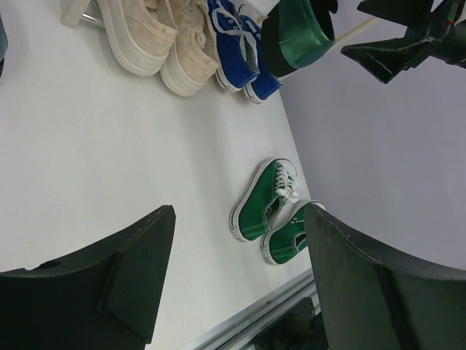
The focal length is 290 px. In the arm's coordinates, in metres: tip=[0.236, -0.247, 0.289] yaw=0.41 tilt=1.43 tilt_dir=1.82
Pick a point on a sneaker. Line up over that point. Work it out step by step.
Sneaker: pixel (272, 185)
Going straight down, the gripper lands at: (65, 271)
Error right in the picture ≈ 0.321 m
Error up in the picture ≈ 0.201 m
Picture right, in the arm's axes = (cos(yaw), sin(yaw)) = (cos(0.41), sin(0.41)) = (0.917, 0.399)
Picture up, in the arm's axes = (-sin(yaw), cos(yaw)) = (-0.399, 0.917)
Move = error right · picture right + error up · picture up = 0.321 · (0.917, 0.399) + 0.201 · (-0.399, 0.917) = (0.214, 0.312) m
Target = tip + move = (0.236, -0.247) + (0.214, 0.312) = (0.450, 0.065) m
Distance to move = √(0.214² + 0.312²) = 0.378 m
Already lined up (within 0.02 m)? 0.378 ≥ 0.02, so no
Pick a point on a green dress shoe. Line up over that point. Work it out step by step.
Green dress shoe: pixel (298, 34)
Going straight down, the gripper lands at: (65, 271)
Error right in the picture ≈ 0.160 m
Error up in the picture ≈ 0.332 m
Picture right, in the arm's axes = (cos(yaw), sin(yaw)) = (cos(0.41), sin(0.41)) = (0.917, 0.399)
Picture up, in the arm's axes = (-sin(yaw), cos(yaw)) = (-0.399, 0.917)
Move = error right · picture right + error up · picture up = 0.160 · (0.917, 0.399) + 0.332 · (-0.399, 0.917) = (0.014, 0.368) m
Target = tip + move = (0.236, -0.247) + (0.014, 0.368) = (0.250, 0.121) m
Distance to move = √(0.014² + 0.368²) = 0.368 m
Already lined up (within 0.02 m)? 0.368 ≥ 0.02, so no
